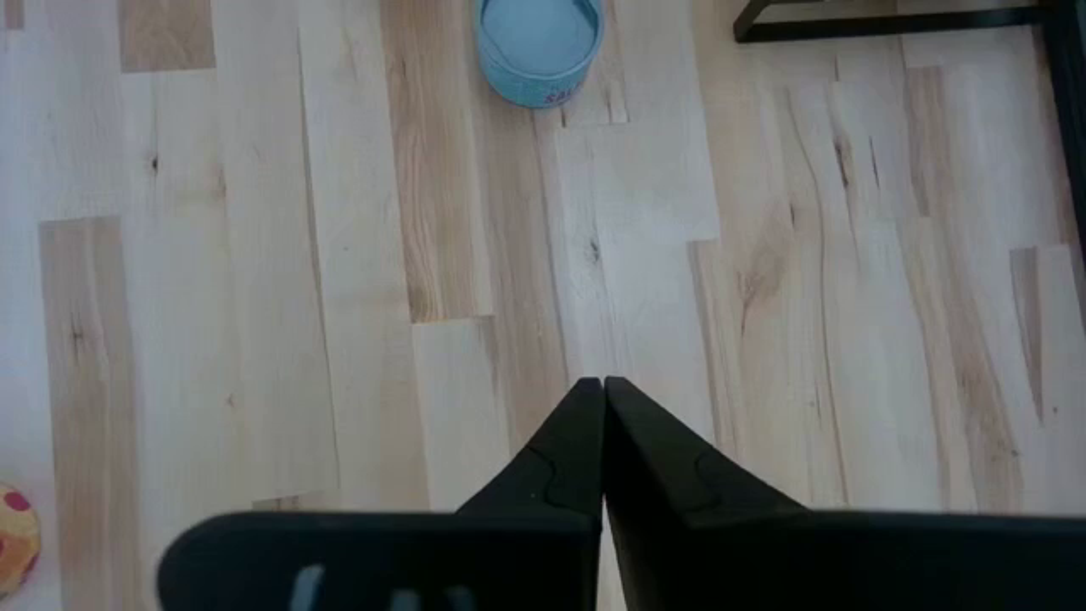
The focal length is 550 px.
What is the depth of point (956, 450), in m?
0.316
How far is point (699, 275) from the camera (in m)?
0.315
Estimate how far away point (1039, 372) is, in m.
0.327
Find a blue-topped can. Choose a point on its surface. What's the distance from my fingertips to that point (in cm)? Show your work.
Where the fingertips would meet: at (601, 400), depth ≈ 10.9 cm
Blue-topped can: at (537, 34), depth ≈ 28.2 cm
Forward = object depth - fingertip depth = 28.2 - 10.9 = 17.3 cm
Right of the fingertips ≈ -1.7 cm
Down from the fingertips ≈ -16.1 cm
Straight-line distance = sqrt(forward^2 + right^2 + down^2) = sqrt(17.3^2 + (-1.7)^2 + (-16.1)^2) = 23.7 cm
